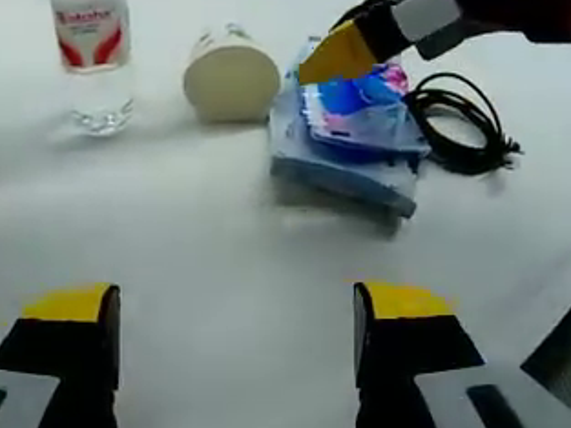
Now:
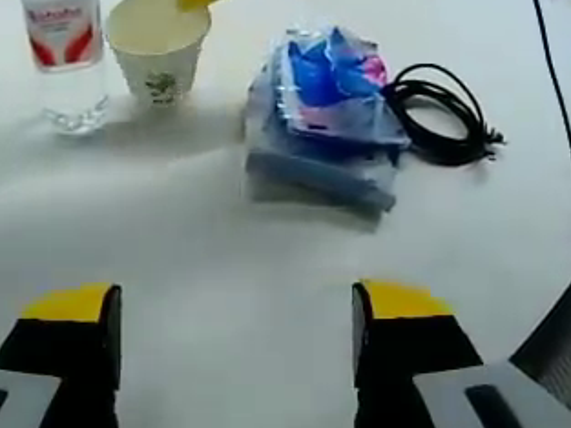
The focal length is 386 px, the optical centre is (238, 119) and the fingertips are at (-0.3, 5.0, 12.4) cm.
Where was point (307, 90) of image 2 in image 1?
[330, 97]
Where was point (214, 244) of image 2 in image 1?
[232, 248]
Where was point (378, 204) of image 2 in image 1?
[398, 211]
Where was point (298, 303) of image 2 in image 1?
[315, 306]
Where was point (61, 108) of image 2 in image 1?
[86, 109]
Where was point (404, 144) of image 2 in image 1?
[424, 152]
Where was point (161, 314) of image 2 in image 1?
[177, 314]
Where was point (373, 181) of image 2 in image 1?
[393, 187]
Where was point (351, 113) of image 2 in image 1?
[374, 121]
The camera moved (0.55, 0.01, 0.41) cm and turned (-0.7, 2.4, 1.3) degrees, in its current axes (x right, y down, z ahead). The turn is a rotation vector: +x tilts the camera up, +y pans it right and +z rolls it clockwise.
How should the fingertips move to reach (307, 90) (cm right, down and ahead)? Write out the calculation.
Match in image 1: (330, 97)
Lens distortion: small
With the camera's turn undone = (330, 97) rotated by (0.7, -2.4, -1.3) degrees = (313, 91)
Shift in x = 313 − 307 = 6 px, too small to triangulate
Depth by eye ≈ 31.2 cm
Right of the camera = (x − centre x) × depth ÷ focal length = (307 − 238) × 31.2 ÷ 386 = 5.6 cm
Down from the camera = (y − centre y) × depth ÷ focal length = (90 − 119) × 31.2 ÷ 386 = -2.3 cm
Offset = (right, down, depth) − fingertips = (5.6, -2.3, 31.2) − (-0.3, 5.0, 12.4) = (5.9, -7.3, 18.8) cm
Between the fingers? no
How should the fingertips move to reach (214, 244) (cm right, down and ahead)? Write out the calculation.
Match in image 1: (232, 248)
Lens distortion: small
With the camera's turn undone = (232, 248) rotated by (0.7, -2.4, -1.3) degrees = (219, 243)
Shift in x = 219 − 214 = 5 px, too small to triangulate
Depth by eye ≈ 21.6 cm
Right of the camera ≈ -1.4 cm
Down from the camera ≈ 7.3 cm
Offset = (right, down, depth) − fingertips = (-1.4, 7.3, 21.6) − (-0.3, 5.0, 12.4) = (-1.1, 2.3, 9.2) cm
Between the fingers? no
